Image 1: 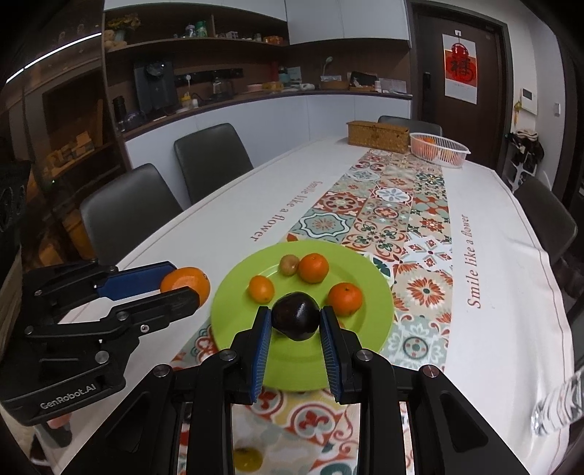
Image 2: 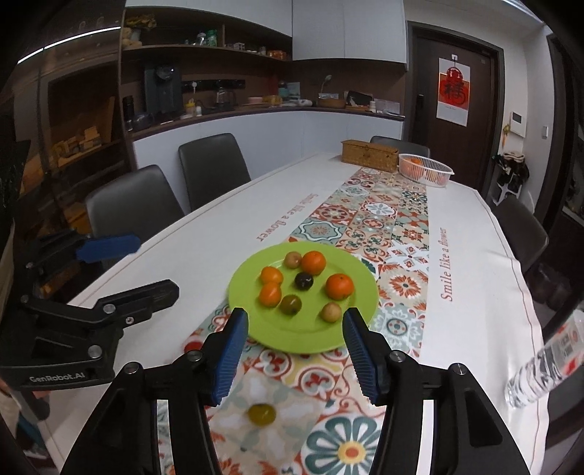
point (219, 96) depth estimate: 130.5 centimetres
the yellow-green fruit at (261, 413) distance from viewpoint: 17.6 centimetres
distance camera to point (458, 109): 139.8 centimetres
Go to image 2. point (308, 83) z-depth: 181.1 centimetres
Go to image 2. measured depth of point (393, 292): 33.7 centimetres
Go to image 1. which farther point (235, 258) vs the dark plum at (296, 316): point (235, 258)
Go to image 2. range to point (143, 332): 26.7 centimetres
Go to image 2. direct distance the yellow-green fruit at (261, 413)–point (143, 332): 21.9 centimetres
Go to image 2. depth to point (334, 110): 165.6 centimetres
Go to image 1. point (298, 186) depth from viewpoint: 55.2 centimetres
